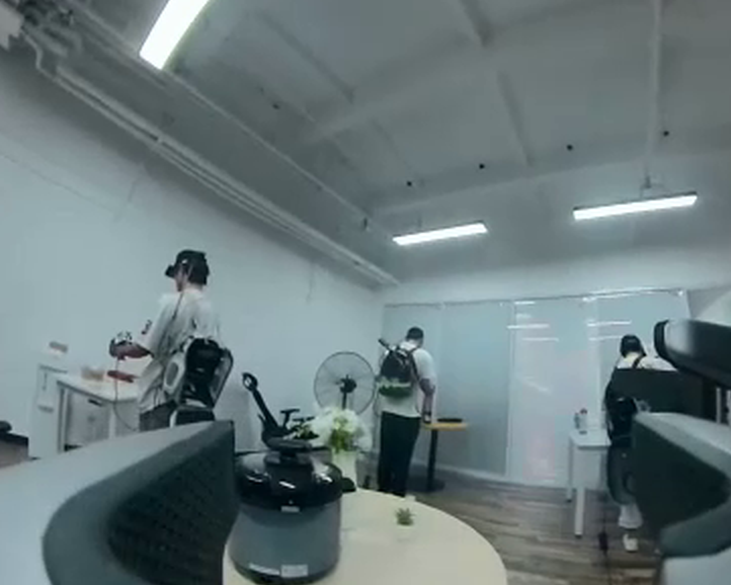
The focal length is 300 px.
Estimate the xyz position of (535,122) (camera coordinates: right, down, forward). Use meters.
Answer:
(1.698, -1.829, 2.588)

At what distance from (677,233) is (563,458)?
3.270 metres

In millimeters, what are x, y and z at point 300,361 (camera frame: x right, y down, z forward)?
(-891, 924, 4209)

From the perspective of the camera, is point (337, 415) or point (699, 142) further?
point (699, 142)

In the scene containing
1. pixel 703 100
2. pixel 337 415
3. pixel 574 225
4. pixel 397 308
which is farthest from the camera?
pixel 397 308

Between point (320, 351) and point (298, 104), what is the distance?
10.486 ft

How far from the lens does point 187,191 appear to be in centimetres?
318.0

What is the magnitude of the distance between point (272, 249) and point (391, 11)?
298.9cm

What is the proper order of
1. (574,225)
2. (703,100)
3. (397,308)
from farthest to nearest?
1. (397,308)
2. (574,225)
3. (703,100)

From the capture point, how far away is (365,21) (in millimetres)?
2098

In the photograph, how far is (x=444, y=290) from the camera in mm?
4656

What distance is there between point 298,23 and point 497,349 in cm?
429.9

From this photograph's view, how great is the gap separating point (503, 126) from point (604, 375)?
10.430ft

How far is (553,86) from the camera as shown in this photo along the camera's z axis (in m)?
2.131

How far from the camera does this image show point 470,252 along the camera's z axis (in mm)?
4508

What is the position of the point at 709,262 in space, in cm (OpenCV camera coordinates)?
(407.9, -34.6, 217.6)

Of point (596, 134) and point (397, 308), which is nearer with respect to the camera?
point (596, 134)

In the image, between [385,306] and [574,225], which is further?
[385,306]

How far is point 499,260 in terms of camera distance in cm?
416.5

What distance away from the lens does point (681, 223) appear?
2.485 metres

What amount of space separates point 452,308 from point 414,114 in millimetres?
2778

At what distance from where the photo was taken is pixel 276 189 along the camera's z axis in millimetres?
3939

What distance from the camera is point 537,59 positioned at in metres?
1.966
